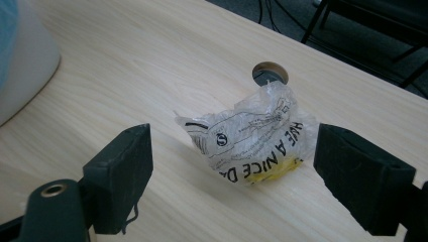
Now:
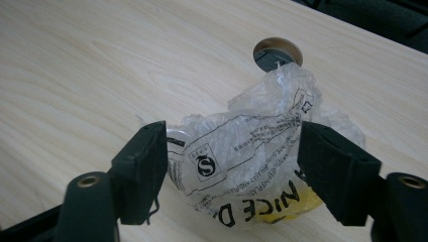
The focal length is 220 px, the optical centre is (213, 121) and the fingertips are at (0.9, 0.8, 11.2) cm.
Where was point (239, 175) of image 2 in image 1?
[241, 146]
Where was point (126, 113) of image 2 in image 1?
[159, 112]
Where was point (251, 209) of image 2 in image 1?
[248, 170]
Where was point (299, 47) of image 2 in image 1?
[286, 70]
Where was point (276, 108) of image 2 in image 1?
[266, 110]
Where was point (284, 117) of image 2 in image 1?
[270, 115]
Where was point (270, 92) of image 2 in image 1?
[262, 99]
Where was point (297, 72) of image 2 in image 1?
[280, 86]
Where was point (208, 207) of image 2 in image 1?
[221, 168]
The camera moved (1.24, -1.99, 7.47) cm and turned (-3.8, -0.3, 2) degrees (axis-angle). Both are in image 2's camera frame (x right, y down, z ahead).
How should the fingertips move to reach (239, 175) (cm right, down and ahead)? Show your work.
Match in image 1: (241, 146)
Lens distortion: small
Without the rotation = (241, 146) rotated by (3.8, 0.3, -2) degrees = (243, 130)
Shift in y = 130 − 175 = -45 px
Pixels from centre = 130 − 121 = 9 px
Depth = (focal length × move down − pixels from centre × move ahead) / shift = (220 × (-1.99) − 9 × 7.47) / (-45) = (-437.8 − 67.23) / (-45) = -505.03 / (-45) = 11.2 cm
Right of the camera = (x − centre x) × depth / focal length = (239 − 213) × 11.2 / 220 = 1.3 cm
Down from the camera = (y − centre y) × depth / focal length = (175 − 121) × 11.2 / 220 = 2.7 cm
From the fingertips = (right, down, depth) − fingertips = (1.3, 2.7, 11.2) − (0.9, 0.8, 11.2) = (0.4, 1.9, 0.0) cm
Would the fingertips close on that exact spot? no
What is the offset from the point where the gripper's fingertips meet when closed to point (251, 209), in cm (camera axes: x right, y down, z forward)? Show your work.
Match in image 1: (248, 170)
Lens distortion: small
Without the rotation = (248, 170) rotated by (3.8, 0.3, -2) degrees = (250, 154)
Shift in y = 154 − 209 = -55 px
Pixels from centre = 154 − 121 = 33 px
Depth = (focal length × move down − pixels from centre × move ahead) / shift = (220 × (-1.99) − 33 × 7.47) / (-55) = (-437.8 − 246.51) / (-55) = -684.31 / (-55) = 12.4 cm
Right of the camera = (x − centre x) × depth / focal length = (251 − 213) × 12.4 / 220 = 2.1 cm
Down from the camera = (y − centre y) × depth / focal length = (209 − 121) × 12.4 / 220 = 5.0 cm
From the fingertips = (right, down, depth) − fingertips = (2.1, 5.0, 12.4) − (0.9, 0.8, 11.2) = (1.2, 4.2, 1.2) cm
Would the fingertips close on that exact spot? no
